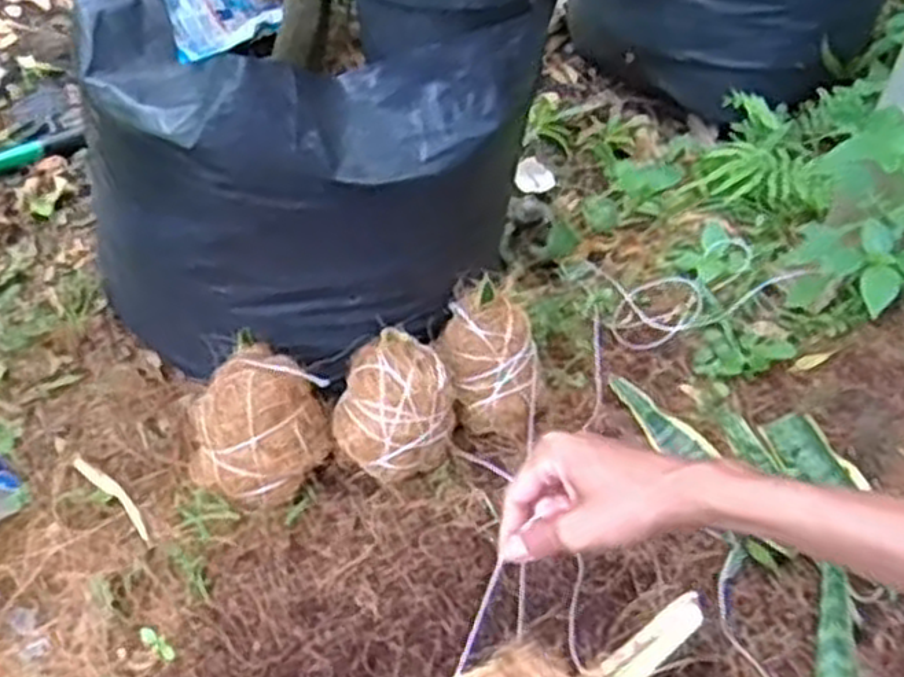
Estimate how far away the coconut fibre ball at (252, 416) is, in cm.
72.9
